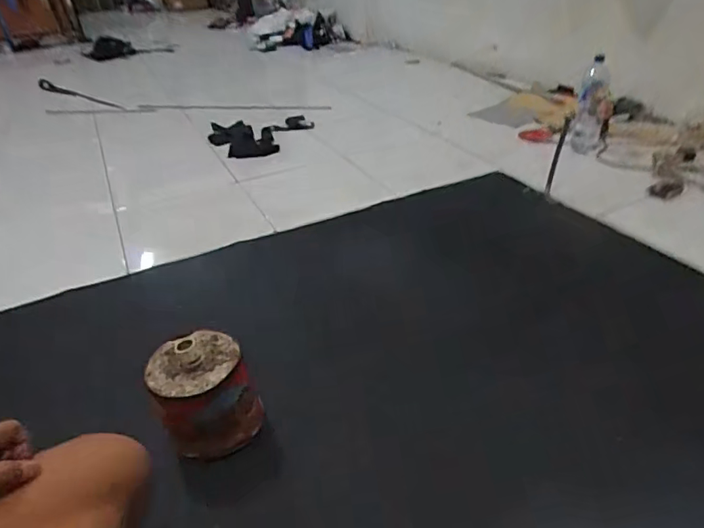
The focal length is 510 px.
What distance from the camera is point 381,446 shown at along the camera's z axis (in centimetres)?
123.0

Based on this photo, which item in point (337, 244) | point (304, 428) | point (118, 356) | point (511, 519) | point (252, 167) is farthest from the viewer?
point (252, 167)

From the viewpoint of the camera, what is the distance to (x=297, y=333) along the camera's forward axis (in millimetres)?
1521

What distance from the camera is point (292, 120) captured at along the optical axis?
2397 mm

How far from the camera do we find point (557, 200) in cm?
144.7

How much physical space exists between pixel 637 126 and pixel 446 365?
130.6cm

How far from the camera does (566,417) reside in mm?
1183

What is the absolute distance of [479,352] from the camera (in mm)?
1376

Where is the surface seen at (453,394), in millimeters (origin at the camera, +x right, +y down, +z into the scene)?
(273, 351, 1363)

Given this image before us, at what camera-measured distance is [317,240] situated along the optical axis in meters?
1.429

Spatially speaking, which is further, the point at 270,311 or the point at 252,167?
the point at 252,167

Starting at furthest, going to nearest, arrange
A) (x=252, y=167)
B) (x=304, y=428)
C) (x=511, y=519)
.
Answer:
(x=252, y=167)
(x=304, y=428)
(x=511, y=519)

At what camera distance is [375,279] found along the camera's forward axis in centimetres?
150.3

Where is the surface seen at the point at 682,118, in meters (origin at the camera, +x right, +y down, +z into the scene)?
(1.203, -0.530, 1.846)

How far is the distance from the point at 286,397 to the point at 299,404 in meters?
0.095

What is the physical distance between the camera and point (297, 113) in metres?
2.401

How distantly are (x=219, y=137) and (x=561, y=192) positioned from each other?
1.437m

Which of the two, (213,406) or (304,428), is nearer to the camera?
(213,406)

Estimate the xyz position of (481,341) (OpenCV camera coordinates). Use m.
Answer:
(0.352, 0.210, 1.380)

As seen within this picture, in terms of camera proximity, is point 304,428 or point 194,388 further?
point 304,428

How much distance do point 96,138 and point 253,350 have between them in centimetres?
158.1

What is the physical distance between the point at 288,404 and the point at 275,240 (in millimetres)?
440

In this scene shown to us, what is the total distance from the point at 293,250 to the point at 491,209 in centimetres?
59.2
